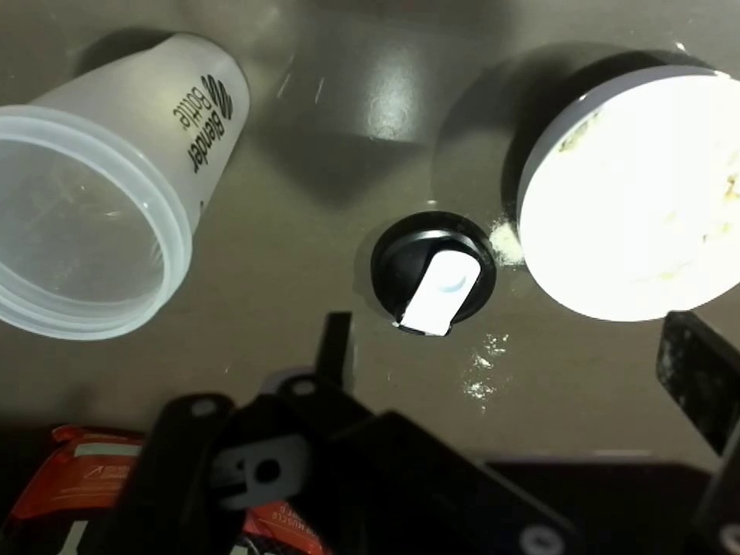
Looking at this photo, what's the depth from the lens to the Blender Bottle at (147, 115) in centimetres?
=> Close to 24.0cm.
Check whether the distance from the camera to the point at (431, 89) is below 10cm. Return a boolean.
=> false
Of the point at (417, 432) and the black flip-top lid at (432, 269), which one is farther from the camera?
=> The black flip-top lid at (432, 269) lies farther out.
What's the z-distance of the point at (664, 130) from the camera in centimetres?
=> The camera is 30.8cm from the point at (664, 130).
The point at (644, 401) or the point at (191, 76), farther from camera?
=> The point at (644, 401) is the farther one.
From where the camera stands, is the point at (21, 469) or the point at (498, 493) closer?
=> Closer: the point at (498, 493)
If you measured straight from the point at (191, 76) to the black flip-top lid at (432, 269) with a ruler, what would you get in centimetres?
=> About 18.9cm, straight-line.
